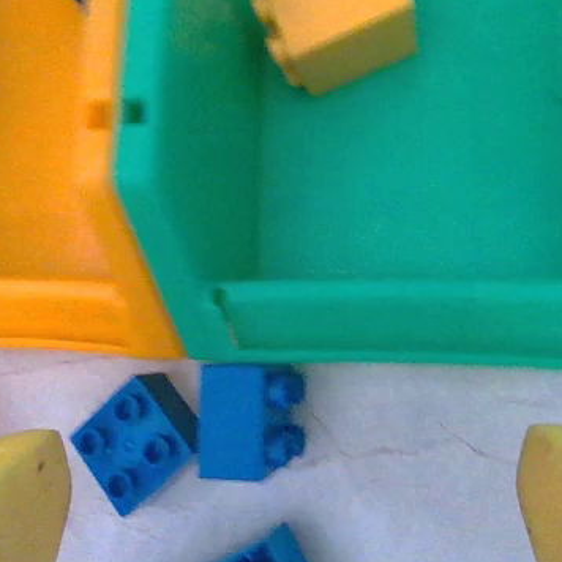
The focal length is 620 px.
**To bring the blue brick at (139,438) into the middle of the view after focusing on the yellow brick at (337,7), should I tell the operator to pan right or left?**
left

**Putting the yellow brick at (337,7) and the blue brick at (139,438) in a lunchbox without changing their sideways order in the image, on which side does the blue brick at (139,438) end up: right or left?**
left

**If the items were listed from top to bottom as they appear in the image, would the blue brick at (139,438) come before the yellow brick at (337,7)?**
no

